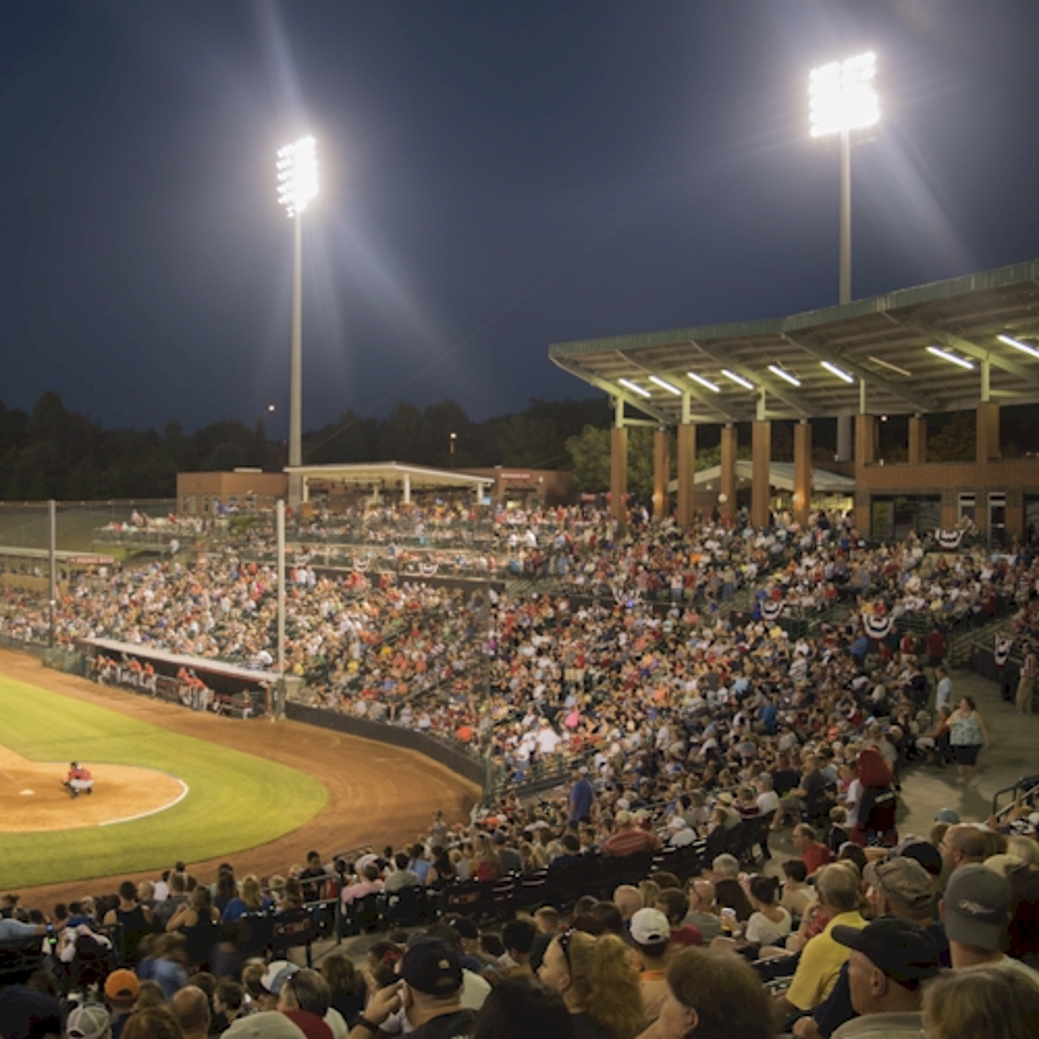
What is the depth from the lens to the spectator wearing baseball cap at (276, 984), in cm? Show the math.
Edge pixels: (290, 961), (264, 1007)
Real span across the line of sight ~ 32.6 cm
Apparent span = sqrt((290 - 264)**2 + (1007 - 961)**2) = 53 px
Focal length ~ 1120 px
Depth = focal length * real span / apparent span = 1120 * 32.6 / 53 = 688.9 cm
